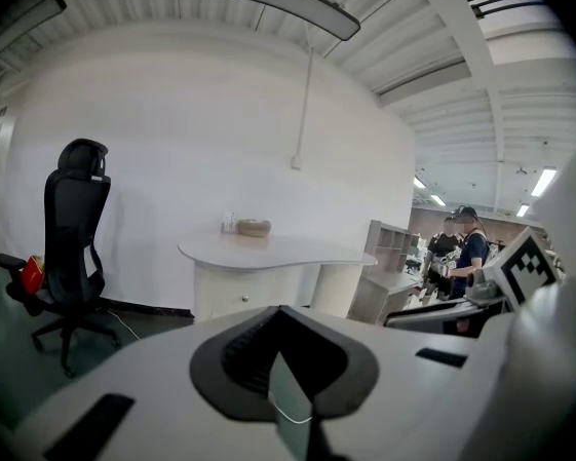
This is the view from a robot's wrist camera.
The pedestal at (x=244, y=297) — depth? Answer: 23.0 inches
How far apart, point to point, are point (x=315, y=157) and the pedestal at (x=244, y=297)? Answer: 42.6 inches
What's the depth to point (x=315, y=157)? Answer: 45.0 inches
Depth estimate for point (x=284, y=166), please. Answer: 41.9 inches
